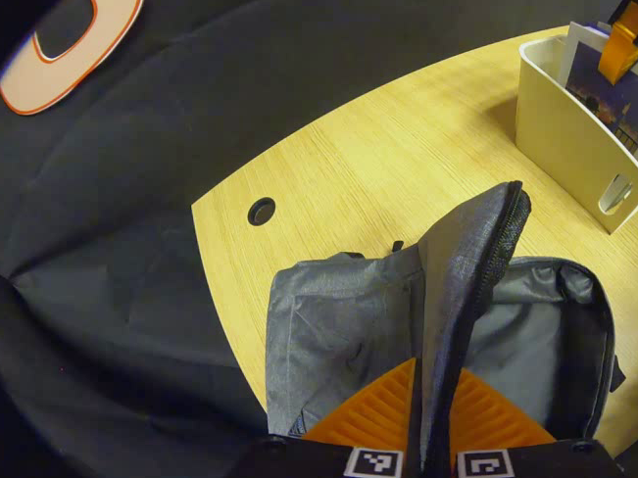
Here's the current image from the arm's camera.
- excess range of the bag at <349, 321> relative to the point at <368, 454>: 287 mm
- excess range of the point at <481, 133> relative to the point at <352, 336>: 76 mm
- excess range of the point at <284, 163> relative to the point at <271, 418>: 210 mm
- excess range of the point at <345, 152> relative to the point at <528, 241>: 178 mm
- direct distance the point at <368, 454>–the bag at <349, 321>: 291 mm
